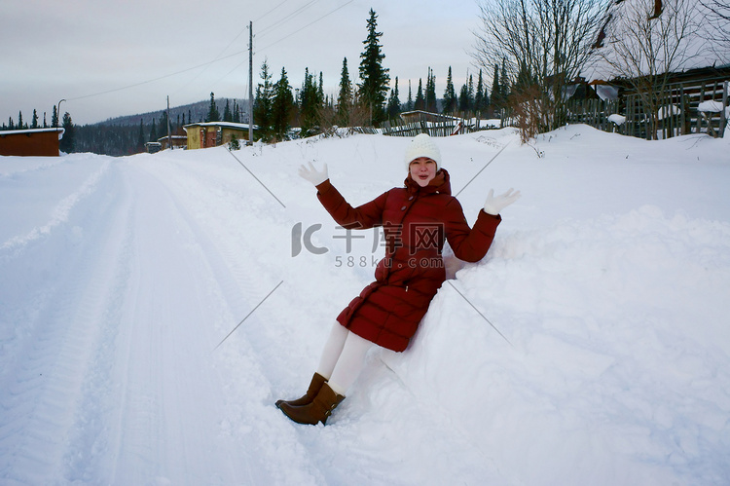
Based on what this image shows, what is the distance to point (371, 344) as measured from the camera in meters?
2.42

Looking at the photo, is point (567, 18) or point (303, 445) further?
point (567, 18)

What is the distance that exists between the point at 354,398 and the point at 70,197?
29.1 ft

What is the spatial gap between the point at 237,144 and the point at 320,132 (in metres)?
9.43

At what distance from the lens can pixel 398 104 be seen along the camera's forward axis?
73.0m

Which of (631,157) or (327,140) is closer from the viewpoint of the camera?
(631,157)

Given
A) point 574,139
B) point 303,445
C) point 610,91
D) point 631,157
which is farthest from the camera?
point 610,91

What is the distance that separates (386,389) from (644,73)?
48.1 ft

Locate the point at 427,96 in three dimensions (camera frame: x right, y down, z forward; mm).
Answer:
(12470, -29000, 79062)

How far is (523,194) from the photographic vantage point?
624 cm

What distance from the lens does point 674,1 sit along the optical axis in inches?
537

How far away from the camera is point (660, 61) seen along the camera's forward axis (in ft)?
38.2

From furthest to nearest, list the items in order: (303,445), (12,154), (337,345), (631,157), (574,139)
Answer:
1. (12,154)
2. (574,139)
3. (631,157)
4. (337,345)
5. (303,445)

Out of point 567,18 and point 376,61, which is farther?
point 376,61

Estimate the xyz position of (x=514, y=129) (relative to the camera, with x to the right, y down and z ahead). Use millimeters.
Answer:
(4797, -3657, 12781)

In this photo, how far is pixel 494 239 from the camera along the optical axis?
9.36 feet

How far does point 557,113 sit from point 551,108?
45 cm

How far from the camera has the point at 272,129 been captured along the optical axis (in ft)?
120

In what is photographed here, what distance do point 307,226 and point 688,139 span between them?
9138mm

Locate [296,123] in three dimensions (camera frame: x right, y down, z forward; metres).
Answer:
(-9.68, -16.88, 56.12)

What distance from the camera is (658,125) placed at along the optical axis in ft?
37.7

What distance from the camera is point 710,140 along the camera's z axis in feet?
28.4

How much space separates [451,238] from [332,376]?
3.76 ft
